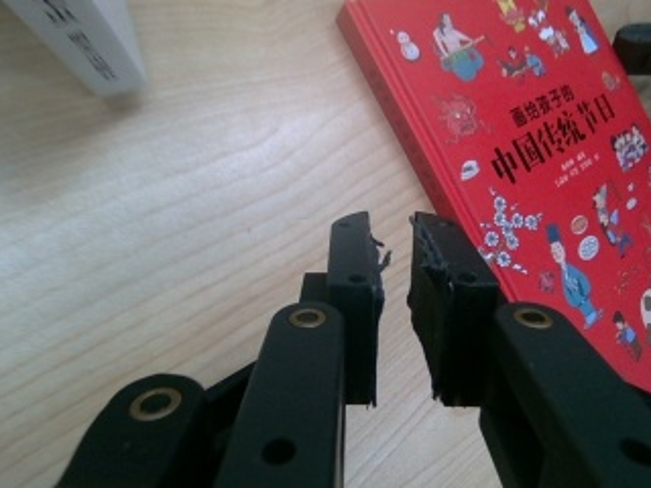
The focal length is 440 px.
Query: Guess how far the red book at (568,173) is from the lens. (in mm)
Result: Looks like 214 mm.
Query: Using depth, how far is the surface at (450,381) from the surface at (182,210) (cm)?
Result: Straight line: 10.3 cm.
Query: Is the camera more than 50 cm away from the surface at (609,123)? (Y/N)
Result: N
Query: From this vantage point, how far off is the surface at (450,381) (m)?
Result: Maybe 0.081 m.
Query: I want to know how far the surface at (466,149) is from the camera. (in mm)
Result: I'd estimate 189 mm.
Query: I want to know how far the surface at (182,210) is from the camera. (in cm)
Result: Depth: 14.7 cm.
